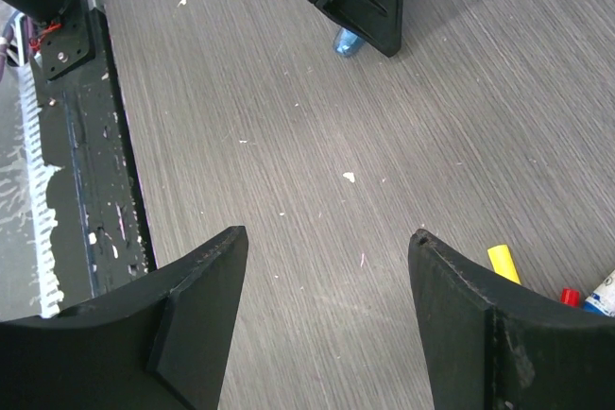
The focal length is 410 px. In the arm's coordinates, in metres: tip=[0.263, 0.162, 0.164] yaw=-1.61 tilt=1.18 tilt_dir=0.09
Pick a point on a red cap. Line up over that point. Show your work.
Red cap: pixel (569, 292)
Going straight down, the gripper lands at: (390, 272)
Error right in the image ≈ 0.109 m
Error up in the image ≈ -0.016 m
Image right, in the arm's axes = (cos(yaw), sin(yaw)) = (cos(-1.61), sin(-1.61)) = (-0.039, -0.999)
Image up, in the arm's axes = (-sin(yaw), cos(yaw)) = (0.999, -0.039)
Move = error right × image right + error up × image up = 0.109 × (-0.039, -0.999) + (-0.016) × (0.999, -0.039) = (-0.020, -0.108) m
New position = tip + move = (0.263, 0.162) + (-0.020, -0.108) = (0.243, 0.054) m
Length of the move = √((-0.020)² + (-0.108)²) = 0.110 m
Lined up to begin with (within 0.02 m)? 0.110 ≥ 0.02, so no
